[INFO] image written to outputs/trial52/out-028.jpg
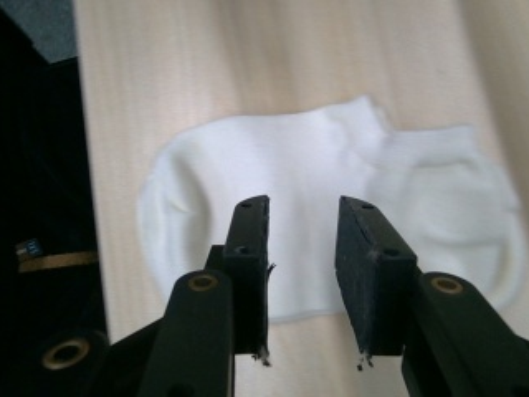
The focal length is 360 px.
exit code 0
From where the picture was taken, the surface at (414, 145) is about 154 mm away.
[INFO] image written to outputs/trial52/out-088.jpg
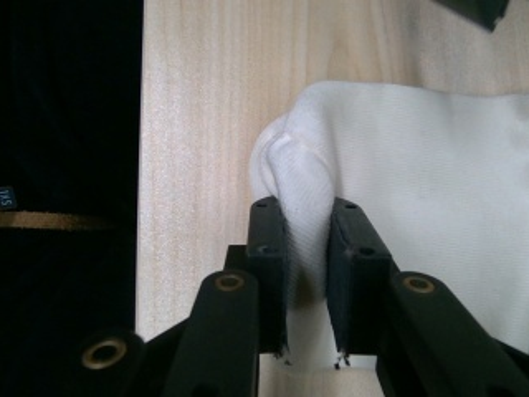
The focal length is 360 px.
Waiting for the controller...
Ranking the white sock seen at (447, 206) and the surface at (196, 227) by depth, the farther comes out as the surface at (196, 227).
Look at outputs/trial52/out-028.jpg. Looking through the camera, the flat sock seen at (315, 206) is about 157 mm away.
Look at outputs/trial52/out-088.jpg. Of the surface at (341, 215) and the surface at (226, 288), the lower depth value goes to the surface at (226, 288).
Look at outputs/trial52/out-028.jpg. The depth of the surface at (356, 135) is 159 mm.
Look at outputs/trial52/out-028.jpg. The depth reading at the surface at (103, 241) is 172 mm.
